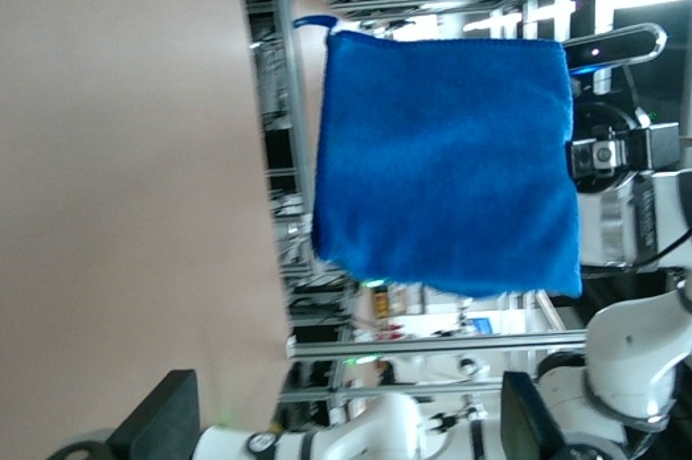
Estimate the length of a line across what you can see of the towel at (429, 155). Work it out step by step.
Real size ≈ 14.3 cm
Edge pixels: (317, 160), (566, 151)
Apparent size = √((566 - 317)² + (160 - 151)²) = 249 px
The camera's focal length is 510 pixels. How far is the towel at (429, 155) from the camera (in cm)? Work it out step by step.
Distance from the camera = focal length · real size / apparent size = 510 · 14.3 / 249 = 29.3 cm
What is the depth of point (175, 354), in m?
0.843
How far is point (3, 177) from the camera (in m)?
0.516
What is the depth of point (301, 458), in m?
0.858
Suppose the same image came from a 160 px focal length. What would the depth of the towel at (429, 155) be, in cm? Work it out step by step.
Distance from the camera = focal length · real size / apparent size = 160 · 14.3 / 249 = 9.2 cm
